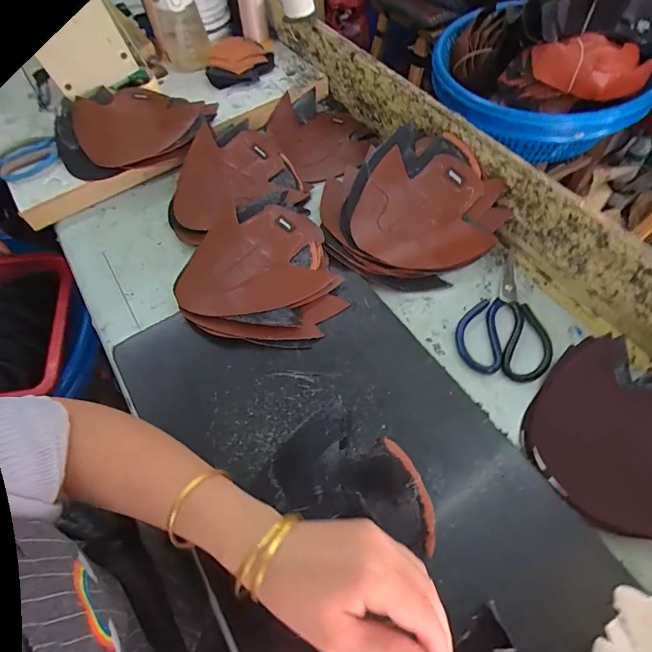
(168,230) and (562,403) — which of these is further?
(168,230)

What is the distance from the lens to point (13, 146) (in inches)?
27.17

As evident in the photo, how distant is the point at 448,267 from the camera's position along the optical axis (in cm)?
55.4

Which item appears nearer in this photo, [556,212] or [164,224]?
[556,212]

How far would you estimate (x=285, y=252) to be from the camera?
1.677 feet

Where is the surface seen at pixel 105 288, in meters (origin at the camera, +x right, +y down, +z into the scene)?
(-0.302, -0.051, 0.577)

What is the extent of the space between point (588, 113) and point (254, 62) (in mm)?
727

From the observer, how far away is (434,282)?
54.5cm

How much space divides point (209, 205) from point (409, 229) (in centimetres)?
28.7

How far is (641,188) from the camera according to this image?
1.572m

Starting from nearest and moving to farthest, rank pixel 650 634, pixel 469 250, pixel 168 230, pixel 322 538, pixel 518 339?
pixel 322 538 → pixel 650 634 → pixel 518 339 → pixel 469 250 → pixel 168 230

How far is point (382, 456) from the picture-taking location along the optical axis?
0.383 metres

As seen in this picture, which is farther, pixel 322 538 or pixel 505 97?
pixel 505 97

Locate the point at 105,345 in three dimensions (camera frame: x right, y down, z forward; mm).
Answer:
(-278, 25, 530)

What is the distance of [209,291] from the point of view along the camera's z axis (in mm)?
503

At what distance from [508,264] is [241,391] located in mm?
377

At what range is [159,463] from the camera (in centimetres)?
32.2

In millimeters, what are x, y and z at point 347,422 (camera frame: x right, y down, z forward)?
(21, 96, 419)

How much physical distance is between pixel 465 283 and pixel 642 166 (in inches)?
58.19

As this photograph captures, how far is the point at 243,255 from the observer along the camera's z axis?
51.7cm

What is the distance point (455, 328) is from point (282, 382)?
220mm

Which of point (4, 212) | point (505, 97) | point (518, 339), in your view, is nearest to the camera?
point (518, 339)

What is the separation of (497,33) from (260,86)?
710mm
